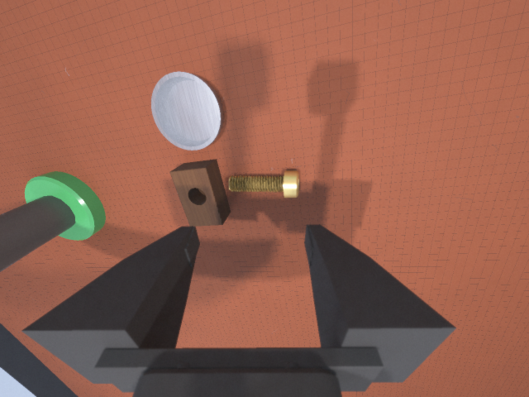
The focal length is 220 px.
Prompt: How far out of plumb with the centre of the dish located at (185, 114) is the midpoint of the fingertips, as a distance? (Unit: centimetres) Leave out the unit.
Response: 9.5

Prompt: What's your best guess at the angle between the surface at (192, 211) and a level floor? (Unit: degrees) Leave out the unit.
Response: 0

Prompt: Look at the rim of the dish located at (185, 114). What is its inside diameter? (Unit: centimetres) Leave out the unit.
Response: 5.6

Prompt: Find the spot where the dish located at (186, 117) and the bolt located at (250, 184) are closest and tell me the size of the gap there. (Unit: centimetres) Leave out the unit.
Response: 3.5

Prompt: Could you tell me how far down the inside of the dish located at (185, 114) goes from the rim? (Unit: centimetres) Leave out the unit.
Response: 1.4

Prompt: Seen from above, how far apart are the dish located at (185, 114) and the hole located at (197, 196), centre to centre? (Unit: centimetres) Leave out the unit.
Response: 7.4

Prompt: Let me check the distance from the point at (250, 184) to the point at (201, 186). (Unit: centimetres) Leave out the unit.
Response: 4.7

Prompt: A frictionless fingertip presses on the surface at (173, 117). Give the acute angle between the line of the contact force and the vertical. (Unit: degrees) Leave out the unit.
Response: 1

